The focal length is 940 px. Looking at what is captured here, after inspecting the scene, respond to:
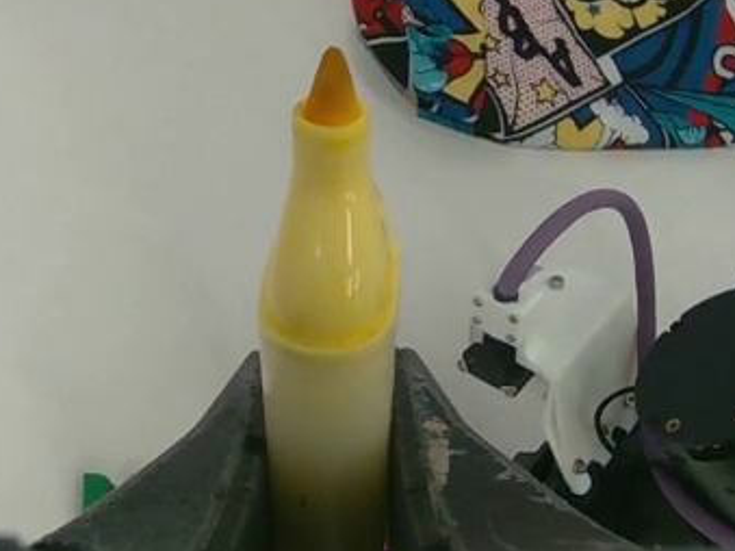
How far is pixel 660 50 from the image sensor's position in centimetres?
65.0

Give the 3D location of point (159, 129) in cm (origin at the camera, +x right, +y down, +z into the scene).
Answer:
(-11.8, -8.3, 52.7)

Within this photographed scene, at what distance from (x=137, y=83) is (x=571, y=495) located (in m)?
0.343

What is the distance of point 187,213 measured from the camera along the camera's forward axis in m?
0.504

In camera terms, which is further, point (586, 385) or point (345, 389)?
point (586, 385)

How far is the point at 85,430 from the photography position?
43.0cm

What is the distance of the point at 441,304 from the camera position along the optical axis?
52.2cm

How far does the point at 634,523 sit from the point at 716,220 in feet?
1.129

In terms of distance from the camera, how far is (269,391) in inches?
4.11

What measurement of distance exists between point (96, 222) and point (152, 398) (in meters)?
0.102

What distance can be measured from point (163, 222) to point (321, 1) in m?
0.209

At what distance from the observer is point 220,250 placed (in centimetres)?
49.8

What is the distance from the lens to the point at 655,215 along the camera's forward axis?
0.605 metres

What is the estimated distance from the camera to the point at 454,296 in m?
0.528

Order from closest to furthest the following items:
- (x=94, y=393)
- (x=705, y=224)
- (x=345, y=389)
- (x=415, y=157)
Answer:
(x=345, y=389) < (x=94, y=393) < (x=415, y=157) < (x=705, y=224)

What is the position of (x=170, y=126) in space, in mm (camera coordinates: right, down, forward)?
(-113, -85, 530)

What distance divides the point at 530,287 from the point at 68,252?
0.247 metres

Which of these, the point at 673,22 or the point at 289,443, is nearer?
the point at 289,443

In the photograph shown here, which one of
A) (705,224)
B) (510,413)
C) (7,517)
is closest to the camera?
(7,517)

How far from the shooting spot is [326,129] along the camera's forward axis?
0.290ft

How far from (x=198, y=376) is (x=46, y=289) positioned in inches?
3.40

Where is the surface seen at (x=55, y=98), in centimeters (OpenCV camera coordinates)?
(-17.5, -9.9, 51.7)

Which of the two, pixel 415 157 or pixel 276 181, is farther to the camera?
pixel 415 157
